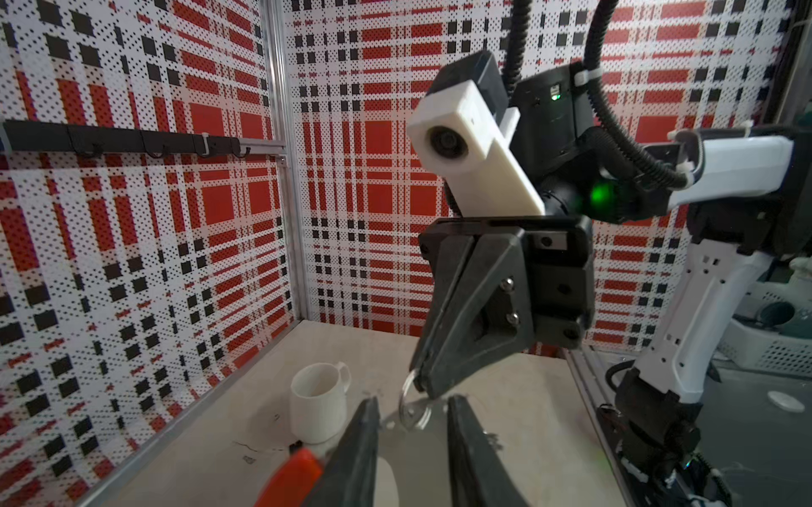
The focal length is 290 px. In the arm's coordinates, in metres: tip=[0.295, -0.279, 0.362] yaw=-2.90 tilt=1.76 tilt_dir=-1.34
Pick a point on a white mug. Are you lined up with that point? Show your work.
White mug: at (318, 404)
Going straight down, the gripper lands: below the picture
Error right in the picture ≈ -0.150 m
Error up in the picture ≈ 0.300 m
Picture right, in the arm's axes = (cos(yaw), sin(yaw)) = (cos(-2.90), sin(-2.90)) = (-0.971, -0.239)
Picture up, in the arm's axes = (-sin(yaw), cos(yaw)) = (0.239, -0.971)
Move = error right × picture right + error up × picture up = -0.150 × (-0.971, -0.239) + 0.300 × (0.239, -0.971) = (0.217, -0.255) m
Target = tip + move = (0.295, -0.279) + (0.217, -0.255) = (0.512, -0.534) m
Distance to move = √(0.217² + (-0.255)²) = 0.335 m
Lined up (within 0.02 m)? 0.335 ≥ 0.02, so no
